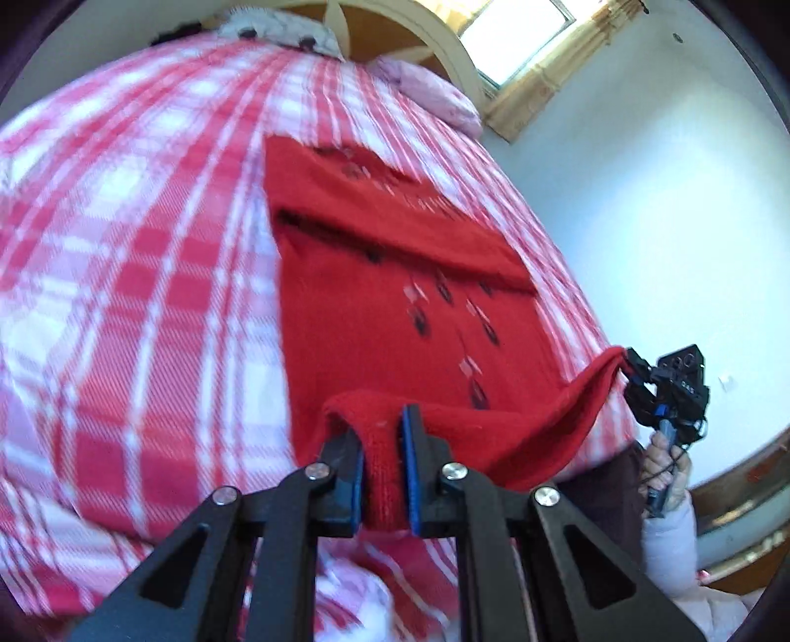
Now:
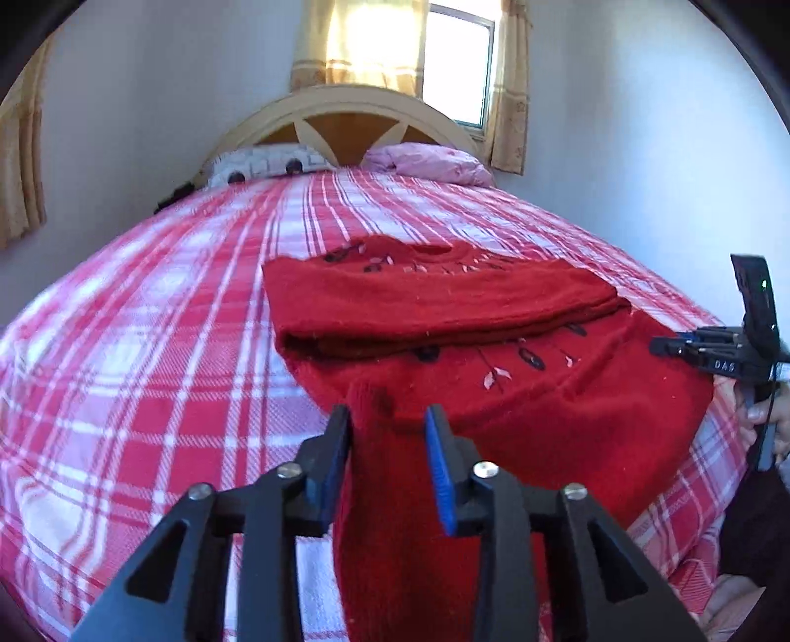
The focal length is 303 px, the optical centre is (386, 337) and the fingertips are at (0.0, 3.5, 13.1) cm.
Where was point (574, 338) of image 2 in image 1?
[483, 296]
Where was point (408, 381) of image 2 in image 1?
[357, 271]
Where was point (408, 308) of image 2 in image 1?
[372, 219]
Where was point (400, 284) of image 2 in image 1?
[370, 197]
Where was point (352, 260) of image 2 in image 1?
[336, 159]
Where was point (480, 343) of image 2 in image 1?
[412, 265]
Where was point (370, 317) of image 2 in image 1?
[344, 216]
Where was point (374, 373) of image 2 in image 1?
[334, 256]
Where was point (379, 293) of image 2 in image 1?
[354, 198]
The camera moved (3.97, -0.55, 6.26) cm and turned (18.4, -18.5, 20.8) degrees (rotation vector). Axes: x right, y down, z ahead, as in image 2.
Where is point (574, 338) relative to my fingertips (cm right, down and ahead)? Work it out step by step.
Match in image 1: (483, 296)
Lens distortion: too large to triangulate
Depth by eye ≈ 24.5 cm
Right of the camera ≈ 17.6 cm
Down from the camera ≈ 0.1 cm
Offset = (right, down, depth) − fingertips = (17.6, 0.1, 24.5) − (0.0, 3.5, 13.1) = (17.6, -3.4, 11.4) cm
Between the fingers? no
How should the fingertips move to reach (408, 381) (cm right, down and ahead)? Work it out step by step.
Match in image 1: (357, 271)
Lens distortion: small
Corrected for the turn = (357, 271) rotated by (-18.4, 18.5, -20.8) degrees = (450, 365)
Shift in x = 450 − 408 = 42 px
Pixels from centre = 450 − 386 = 64 px
Depth = (focal length × move right − pixels from centre × move ahead) ÷ shift = (303 × 3.97 − 64 × 6.26) ÷ 42 = (1202.91 − 400.64) ÷ 42 = 802.27 ÷ 42 = 19.1 cm
Right of the camera = (x − centre x) × depth ÷ focal length = (408 − 386) × 19.1 ÷ 303 = 1.4 cm
Down from the camera = (y − centre y) × depth ÷ focal length = (381 − 337) × 19.1 ÷ 303 = 2.8 cm
Offset = (right, down, depth) − fingertips = (1.4, 2.8, 19.1) − (0.0, 3.5, 13.1) = (1.4, -0.7, 6.0) cm
Between the fingers? no
